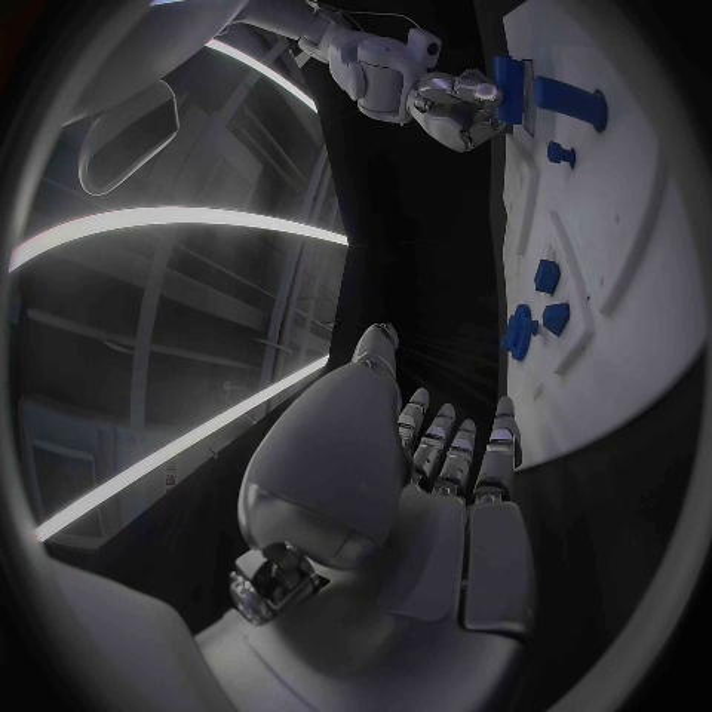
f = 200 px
**Tell me the distance from the viewpoint to the surface at (196,275).
1) 265.0 centimetres
2) 162.0 centimetres
3) 709.8 centimetres
4) 433.7 centimetres**
2

**As seen in the photo, which lies farther from the camera: the surface at (525,396) or the surface at (230,218)?
1) the surface at (230,218)
2) the surface at (525,396)**
1

**distance from camera to the surface at (525,232)?
1) 38.8 centimetres
2) 8.9 centimetres
3) 4.3 centimetres
4) 18.6 centimetres**
4

